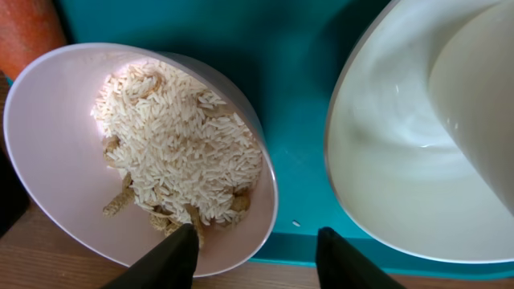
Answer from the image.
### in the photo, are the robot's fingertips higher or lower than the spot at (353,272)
higher

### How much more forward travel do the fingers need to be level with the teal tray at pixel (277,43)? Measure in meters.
approximately 0.058 metres

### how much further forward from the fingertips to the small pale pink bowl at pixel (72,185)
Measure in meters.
approximately 0.043 metres

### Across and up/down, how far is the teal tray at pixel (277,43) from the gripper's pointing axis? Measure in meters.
0.010 metres right, 0.061 metres up

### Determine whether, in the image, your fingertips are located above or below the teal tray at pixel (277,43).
below

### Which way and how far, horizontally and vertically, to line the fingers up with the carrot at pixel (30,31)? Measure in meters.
0.096 metres left, 0.067 metres up

